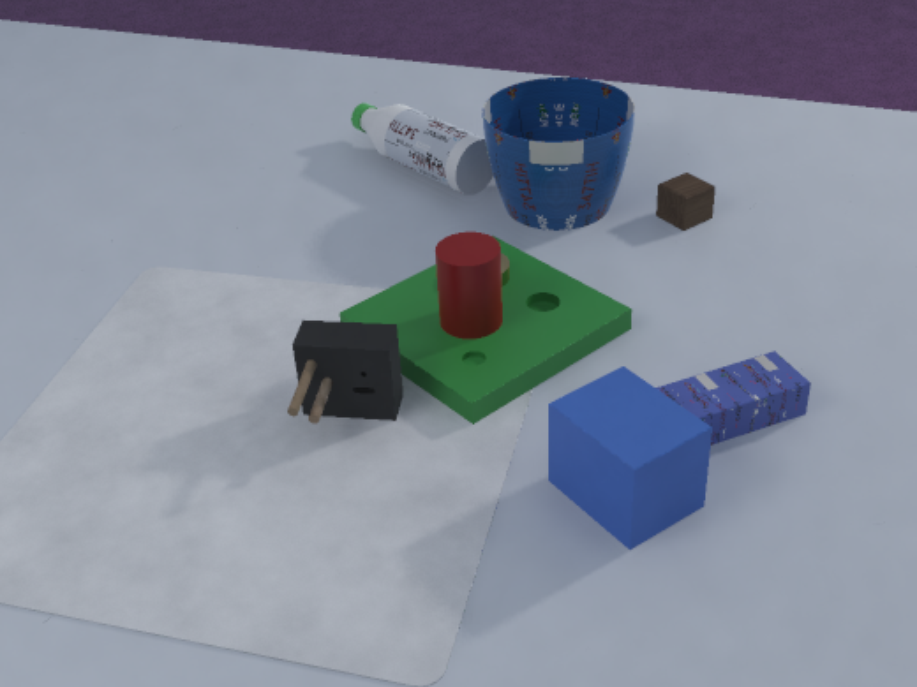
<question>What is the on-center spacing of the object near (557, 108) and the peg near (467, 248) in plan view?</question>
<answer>Approximately 24 cm</answer>
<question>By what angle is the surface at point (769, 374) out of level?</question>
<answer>Approximately 0°</answer>
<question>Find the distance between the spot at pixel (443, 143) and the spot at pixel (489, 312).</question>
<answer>Approximately 29 cm</answer>
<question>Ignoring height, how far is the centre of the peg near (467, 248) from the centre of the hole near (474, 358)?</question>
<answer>Approximately 5 cm</answer>
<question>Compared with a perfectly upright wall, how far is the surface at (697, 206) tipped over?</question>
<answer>Approximately 0°</answer>
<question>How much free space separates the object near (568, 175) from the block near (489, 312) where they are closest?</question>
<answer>Approximately 5 cm</answer>
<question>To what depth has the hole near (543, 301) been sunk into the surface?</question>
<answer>Approximately 1 cm</answer>
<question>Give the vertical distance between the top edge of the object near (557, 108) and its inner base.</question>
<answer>Approximately 10 cm</answer>
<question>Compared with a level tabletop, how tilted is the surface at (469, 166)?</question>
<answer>Approximately 90°</answer>
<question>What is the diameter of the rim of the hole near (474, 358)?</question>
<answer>Approximately 2 cm</answer>
